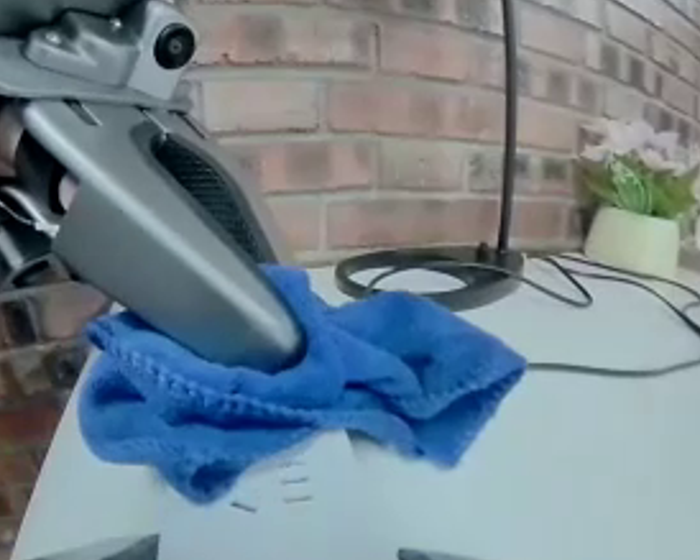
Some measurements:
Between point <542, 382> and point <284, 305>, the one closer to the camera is point <284, 305>.
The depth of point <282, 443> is 10.0 centimetres.
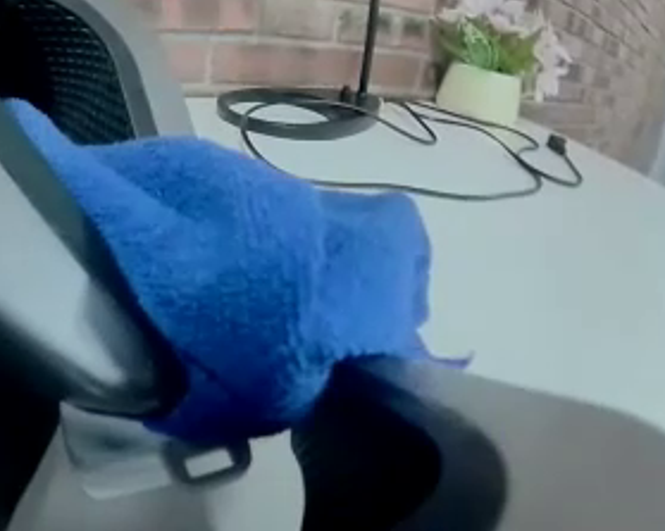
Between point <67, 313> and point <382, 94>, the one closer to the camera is point <67, 313>.
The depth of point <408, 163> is 32.1 centimetres.
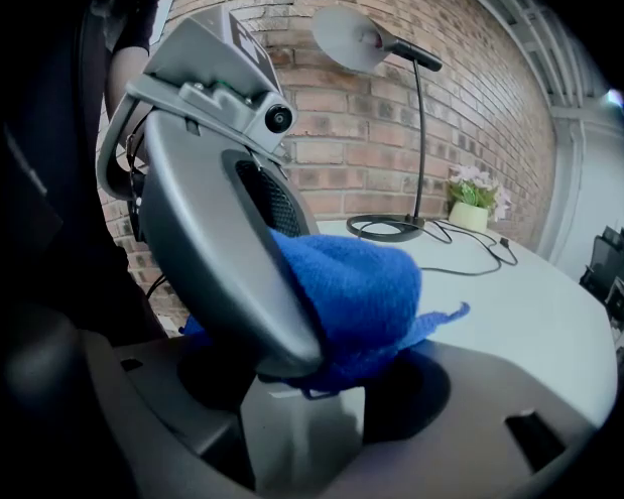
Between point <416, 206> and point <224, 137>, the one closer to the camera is point <224, 137>.
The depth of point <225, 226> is 3.7 centimetres.
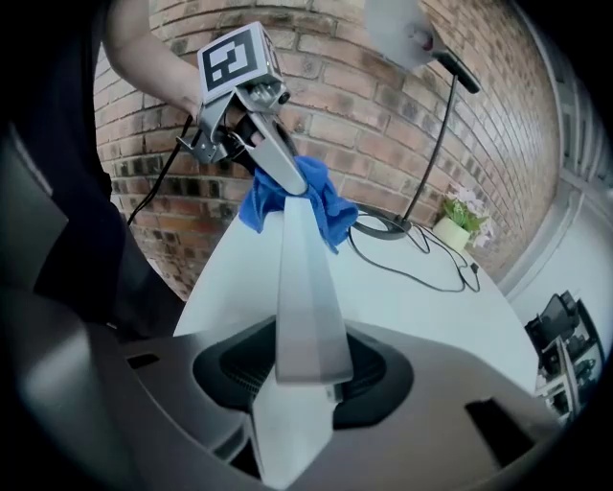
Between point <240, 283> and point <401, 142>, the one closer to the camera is point <240, 283>.
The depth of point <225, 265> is 13.9 centimetres.
